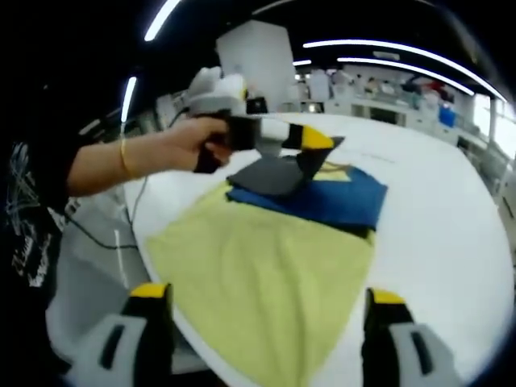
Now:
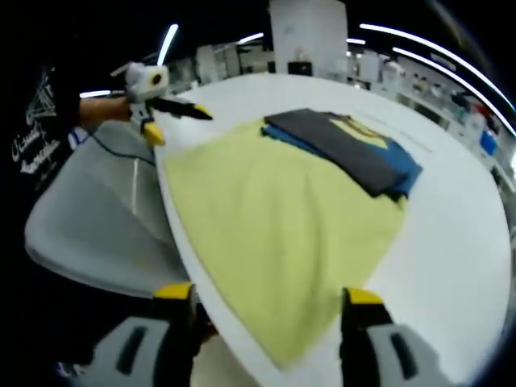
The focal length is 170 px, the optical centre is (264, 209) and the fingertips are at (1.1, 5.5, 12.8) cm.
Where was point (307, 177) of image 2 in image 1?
[277, 238]
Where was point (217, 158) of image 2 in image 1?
[191, 233]
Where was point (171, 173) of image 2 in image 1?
[154, 255]
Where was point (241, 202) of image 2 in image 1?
[222, 277]
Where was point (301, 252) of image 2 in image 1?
[283, 312]
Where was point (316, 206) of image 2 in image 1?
[289, 266]
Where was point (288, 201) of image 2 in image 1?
[263, 268]
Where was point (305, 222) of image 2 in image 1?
[282, 284]
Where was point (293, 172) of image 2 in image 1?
[263, 235]
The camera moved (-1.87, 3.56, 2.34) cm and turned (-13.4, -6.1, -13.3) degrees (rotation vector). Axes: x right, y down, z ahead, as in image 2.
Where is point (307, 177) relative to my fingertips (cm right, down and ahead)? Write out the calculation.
Same point in image 1: (277, 238)
Lens distortion: too large to triangulate
Depth ~ 22.0 cm
Right of the camera ~ 5.8 cm
Down from the camera ~ -4.2 cm
From the fingertips = (right, down, depth) - fingertips = (5.8, -4.2, 22.0) - (1.1, 5.5, 12.8) = (4.7, -9.7, 9.2) cm
Between the fingers? no
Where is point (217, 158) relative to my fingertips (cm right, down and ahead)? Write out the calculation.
Same point in image 1: (191, 233)
Lens distortion: too large to triangulate
Depth ~ 27.7 cm
Right of the camera ~ -8.2 cm
Down from the camera ~ -8.8 cm
From the fingertips = (right, down, depth) - fingertips = (-8.2, -8.8, 27.7) - (1.1, 5.5, 12.8) = (-9.3, -14.3, 14.9) cm
Between the fingers? no
